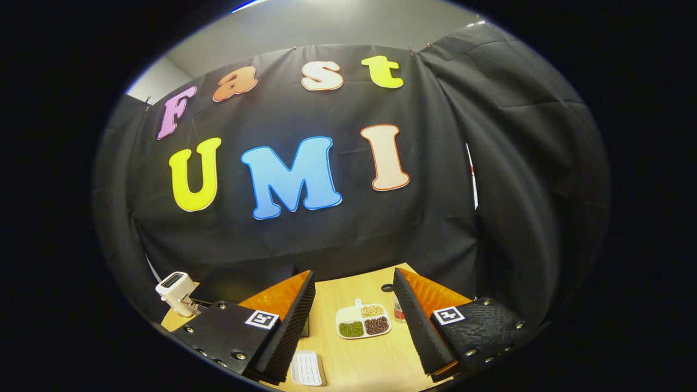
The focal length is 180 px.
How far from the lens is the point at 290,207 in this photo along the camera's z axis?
0.612 m

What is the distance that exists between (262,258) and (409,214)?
0.637m

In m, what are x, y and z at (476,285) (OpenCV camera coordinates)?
(0.653, 0.498, 0.617)

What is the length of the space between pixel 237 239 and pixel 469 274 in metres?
1.060

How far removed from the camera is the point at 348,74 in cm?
60.9

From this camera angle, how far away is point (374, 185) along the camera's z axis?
0.659m

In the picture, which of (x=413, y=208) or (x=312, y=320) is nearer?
(x=312, y=320)

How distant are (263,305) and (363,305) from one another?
1.616 feet

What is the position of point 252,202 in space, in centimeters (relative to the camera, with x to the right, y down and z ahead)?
(-36.3, 1.3, 58.3)

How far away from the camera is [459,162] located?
64.8cm

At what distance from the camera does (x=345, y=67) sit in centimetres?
60.5

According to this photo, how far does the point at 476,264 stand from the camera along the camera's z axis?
63.7 cm

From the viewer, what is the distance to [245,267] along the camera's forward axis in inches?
23.06

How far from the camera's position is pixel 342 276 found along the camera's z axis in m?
0.668

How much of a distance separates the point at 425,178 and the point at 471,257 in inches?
19.41

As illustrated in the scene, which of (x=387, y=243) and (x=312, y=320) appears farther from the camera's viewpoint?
(x=387, y=243)

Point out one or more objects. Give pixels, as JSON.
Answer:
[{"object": "table", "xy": [354, 365]}]
